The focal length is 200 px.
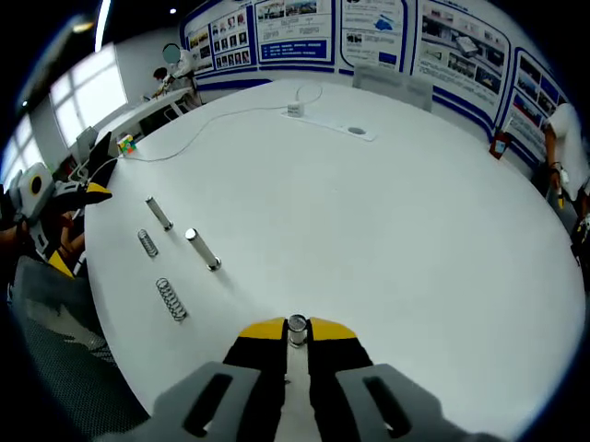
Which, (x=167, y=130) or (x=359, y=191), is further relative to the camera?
(x=167, y=130)

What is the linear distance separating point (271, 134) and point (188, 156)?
7.41 inches

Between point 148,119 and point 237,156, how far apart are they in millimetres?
2520

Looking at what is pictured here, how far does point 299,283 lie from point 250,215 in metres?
0.108

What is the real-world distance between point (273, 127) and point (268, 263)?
34.6 centimetres

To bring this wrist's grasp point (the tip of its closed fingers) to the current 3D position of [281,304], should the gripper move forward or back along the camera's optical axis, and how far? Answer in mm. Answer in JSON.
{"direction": "forward", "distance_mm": 44}

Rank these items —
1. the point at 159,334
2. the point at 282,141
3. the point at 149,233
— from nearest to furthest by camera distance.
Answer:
the point at 159,334 → the point at 149,233 → the point at 282,141

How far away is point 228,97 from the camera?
0.694 meters

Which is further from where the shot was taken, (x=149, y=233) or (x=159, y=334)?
(x=149, y=233)

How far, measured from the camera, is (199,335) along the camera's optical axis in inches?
5.80

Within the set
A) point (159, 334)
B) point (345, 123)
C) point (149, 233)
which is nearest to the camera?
point (159, 334)

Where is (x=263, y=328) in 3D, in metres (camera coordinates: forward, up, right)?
(0.089, -0.052, -0.018)

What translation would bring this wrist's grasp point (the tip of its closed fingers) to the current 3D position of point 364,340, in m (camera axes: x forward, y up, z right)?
(0.019, -0.039, 0.055)

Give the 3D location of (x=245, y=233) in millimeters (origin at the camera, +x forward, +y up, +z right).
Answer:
(222, -7, -62)

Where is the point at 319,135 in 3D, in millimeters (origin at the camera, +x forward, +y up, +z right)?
(376, 192, 44)

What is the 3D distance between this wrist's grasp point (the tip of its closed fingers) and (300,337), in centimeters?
2.7

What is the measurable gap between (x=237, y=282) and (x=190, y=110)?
8.732 feet

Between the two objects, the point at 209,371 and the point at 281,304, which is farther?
the point at 281,304

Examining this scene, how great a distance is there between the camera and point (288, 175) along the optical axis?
28.8 centimetres

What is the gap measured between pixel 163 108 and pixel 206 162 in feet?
7.348

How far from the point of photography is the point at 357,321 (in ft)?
0.514

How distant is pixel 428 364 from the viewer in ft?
0.391

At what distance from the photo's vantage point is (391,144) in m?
0.363

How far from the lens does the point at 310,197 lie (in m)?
0.257

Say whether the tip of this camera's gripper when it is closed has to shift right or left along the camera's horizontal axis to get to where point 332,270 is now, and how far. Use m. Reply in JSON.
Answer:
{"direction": "right", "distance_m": 0.030}

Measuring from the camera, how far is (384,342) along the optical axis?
0.141m

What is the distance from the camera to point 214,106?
606 millimetres
